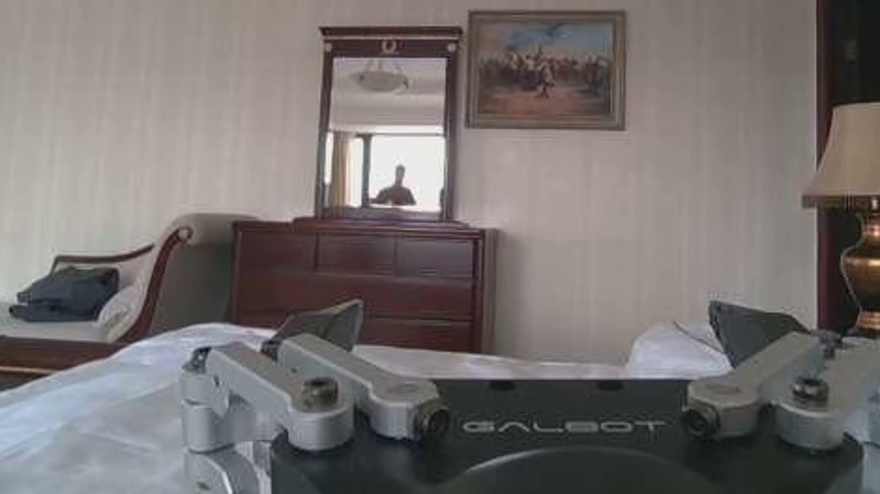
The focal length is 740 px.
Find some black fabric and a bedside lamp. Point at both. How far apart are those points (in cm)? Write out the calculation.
Black fabric: at (72, 292), depth ≈ 329.3 cm
Bedside lamp: at (875, 161), depth ≈ 220.0 cm
Difference in the image plane ≈ 312.8 cm
Depth difference = 329.3 − 220.0 = 109.3 cm
Straight-line distance = √(difference in the image plane² + depth difference²) = √(312.8² + 109.3²) = 331.3 cm
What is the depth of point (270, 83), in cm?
388.9
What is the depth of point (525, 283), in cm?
365.4
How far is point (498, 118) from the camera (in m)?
3.74
